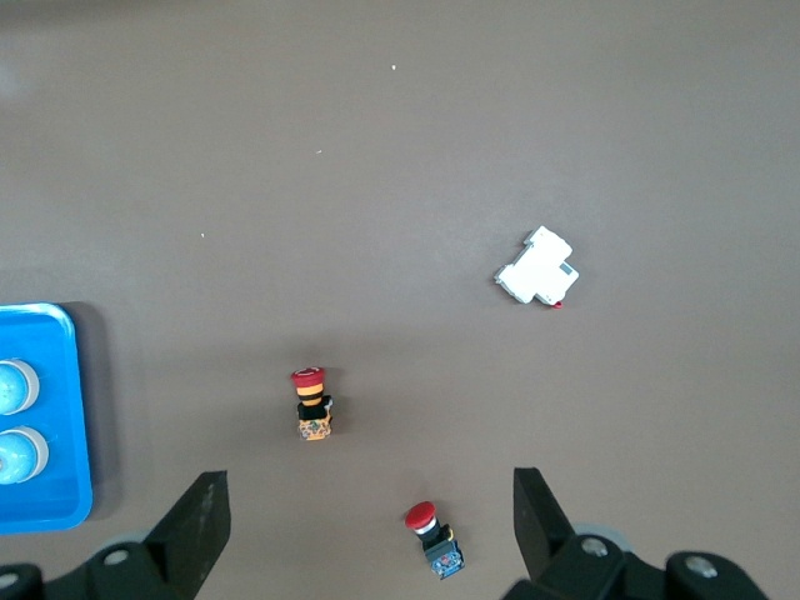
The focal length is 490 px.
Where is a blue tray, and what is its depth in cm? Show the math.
Pixel: (38, 331)
Endpoints: (46, 304), (46, 530)
Size in pixels = 530 - 304 = 226 px
Actual size ~ 26.2 cm
Distance from the camera = focal length * actual size / size in pixels = 490 * 26.2 / 226 = 56.8 cm
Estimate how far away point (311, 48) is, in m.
0.551
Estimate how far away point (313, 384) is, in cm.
53.7
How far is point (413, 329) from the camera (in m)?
0.561
